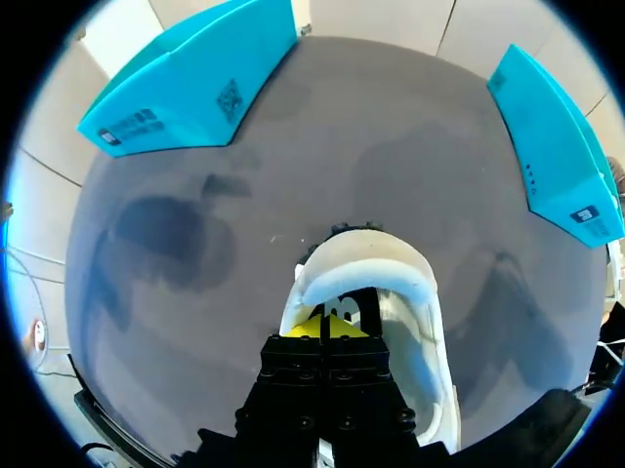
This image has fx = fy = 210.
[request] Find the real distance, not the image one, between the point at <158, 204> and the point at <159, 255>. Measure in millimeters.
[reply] Just about 70 millimeters.
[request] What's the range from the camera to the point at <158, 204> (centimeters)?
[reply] Close to 19.9 centimeters.
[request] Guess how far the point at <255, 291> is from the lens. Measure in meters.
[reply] Its depth is about 0.175 meters.
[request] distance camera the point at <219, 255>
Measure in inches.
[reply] I'd say 7.2 inches.
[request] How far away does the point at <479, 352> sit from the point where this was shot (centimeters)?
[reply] Close to 15.1 centimeters.
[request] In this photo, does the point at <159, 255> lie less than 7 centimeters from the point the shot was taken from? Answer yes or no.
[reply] no
